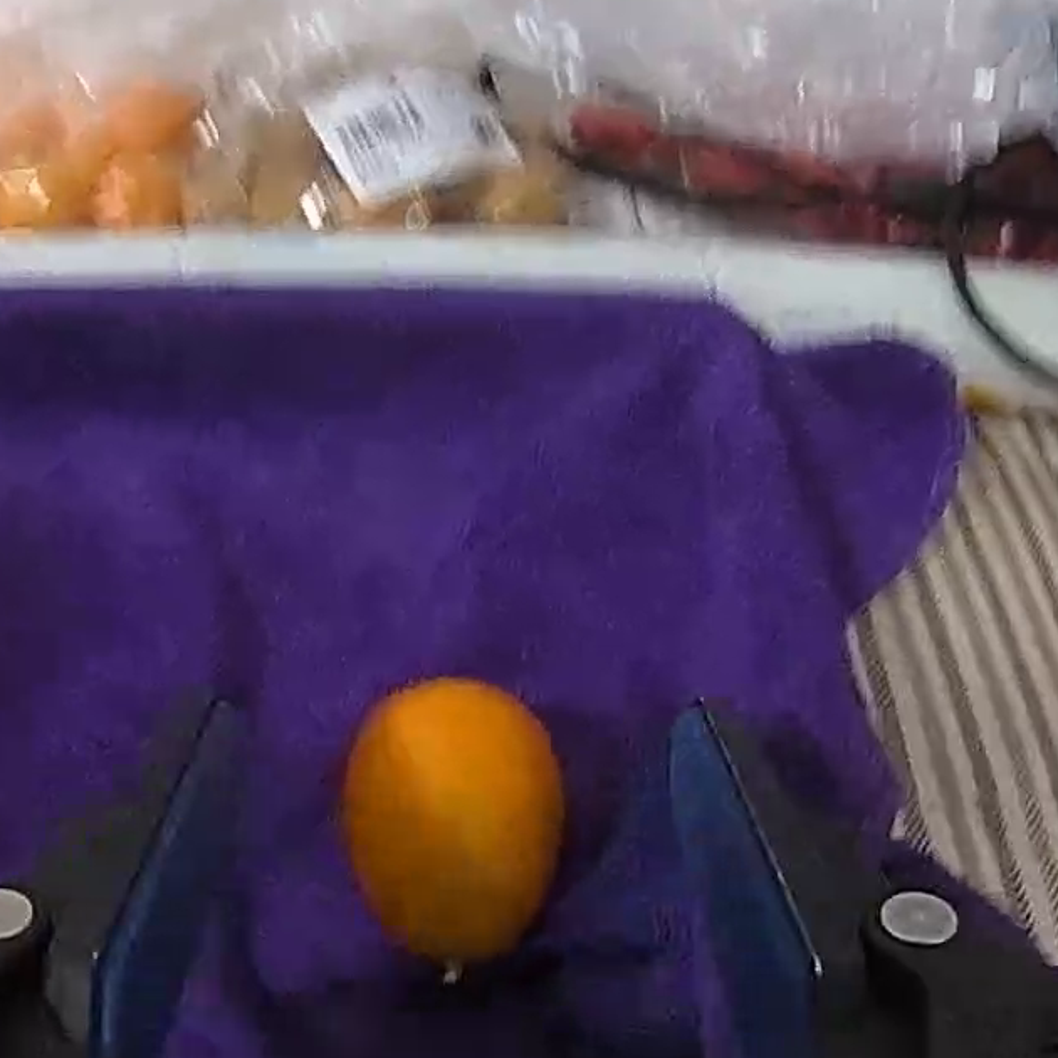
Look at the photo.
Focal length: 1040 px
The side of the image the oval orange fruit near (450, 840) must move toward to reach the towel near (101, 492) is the left.
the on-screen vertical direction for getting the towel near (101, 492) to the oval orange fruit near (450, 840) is down
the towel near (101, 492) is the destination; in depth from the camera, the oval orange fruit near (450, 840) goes farther
